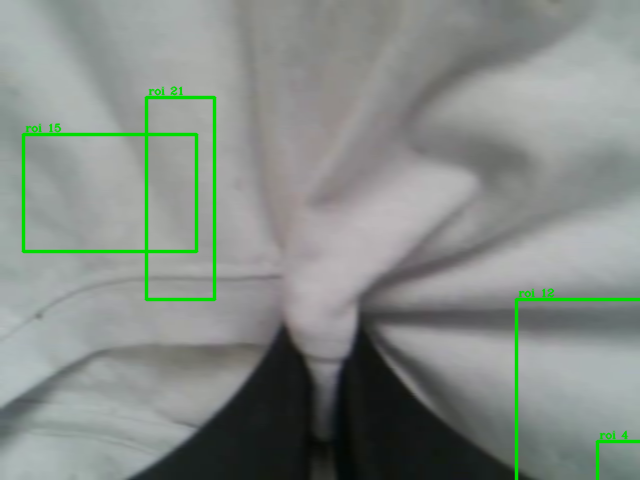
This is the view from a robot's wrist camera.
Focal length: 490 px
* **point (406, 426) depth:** 7.1 cm
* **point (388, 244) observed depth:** 10.3 cm
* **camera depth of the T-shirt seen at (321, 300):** 10.4 cm
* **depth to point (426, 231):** 10.3 cm
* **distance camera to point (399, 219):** 10.2 cm
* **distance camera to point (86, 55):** 11.3 cm
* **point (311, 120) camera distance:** 10.6 cm
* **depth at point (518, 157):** 9.7 cm
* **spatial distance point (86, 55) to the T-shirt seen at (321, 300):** 7.7 cm
